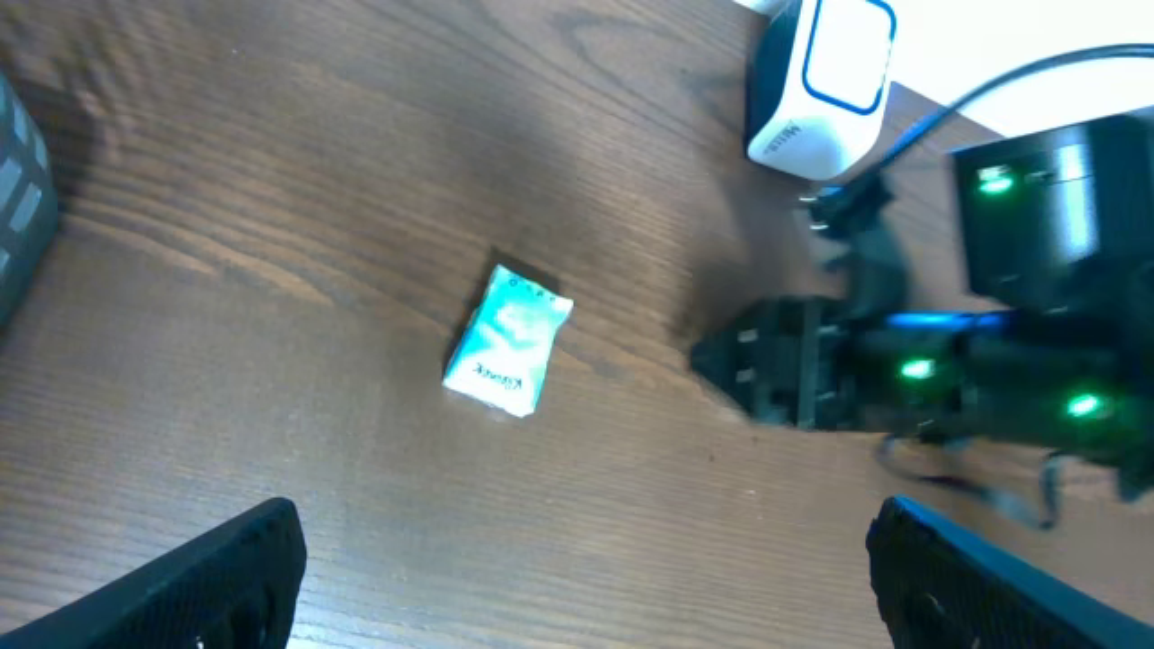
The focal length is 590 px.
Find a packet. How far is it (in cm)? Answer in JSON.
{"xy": [498, 363], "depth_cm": 32.8}
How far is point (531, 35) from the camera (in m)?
0.421
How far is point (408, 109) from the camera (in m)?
0.377
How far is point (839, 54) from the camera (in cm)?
41.9
